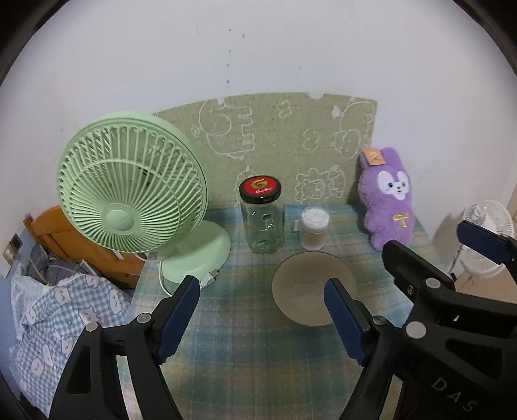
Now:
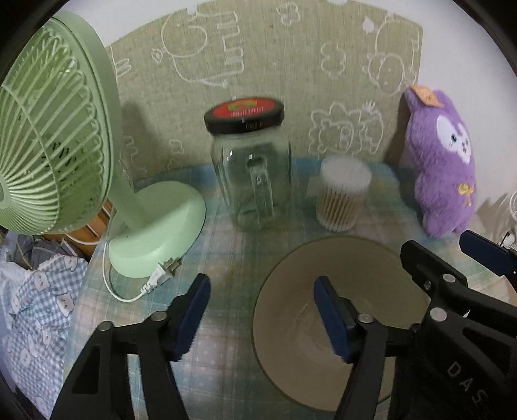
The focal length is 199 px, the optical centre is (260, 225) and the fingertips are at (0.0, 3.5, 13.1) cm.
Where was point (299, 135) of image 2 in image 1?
[288, 190]
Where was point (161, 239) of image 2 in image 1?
[205, 258]
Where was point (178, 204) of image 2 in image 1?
[214, 237]
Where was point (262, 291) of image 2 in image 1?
[272, 283]
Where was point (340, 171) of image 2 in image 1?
[313, 216]
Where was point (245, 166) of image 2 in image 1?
[262, 219]
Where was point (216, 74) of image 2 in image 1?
[237, 150]
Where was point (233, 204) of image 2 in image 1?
[252, 237]
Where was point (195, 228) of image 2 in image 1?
[226, 251]
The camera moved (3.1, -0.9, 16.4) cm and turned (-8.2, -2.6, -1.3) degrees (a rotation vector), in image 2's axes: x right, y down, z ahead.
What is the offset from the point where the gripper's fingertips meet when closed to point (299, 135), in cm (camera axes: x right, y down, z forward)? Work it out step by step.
Same point in image 1: (288, 190)
Lens distortion: too large to triangulate
Depth ~ 27.7 cm
Right of the camera ~ 5.8 cm
Down from the camera ~ -13.6 cm
Offset = (right, down, depth) - fingertips = (5.8, -13.6, 27.7) - (0.0, 3.5, 13.1) = (5.8, -17.1, 14.6) cm
Would closing now pinch that exact spot? no
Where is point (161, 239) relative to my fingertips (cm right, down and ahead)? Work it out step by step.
Same point in image 1: (205, 258)
Lens distortion: too large to triangulate
Depth ~ 22.3 cm
Right of the camera ~ -12.3 cm
Down from the camera ~ 1.7 cm
Offset = (right, down, depth) - fingertips = (-12.3, 1.7, 22.3) - (0.0, 3.5, 13.1) = (-12.3, -1.8, 9.2) cm
Would closing now pinch that exact spot? no
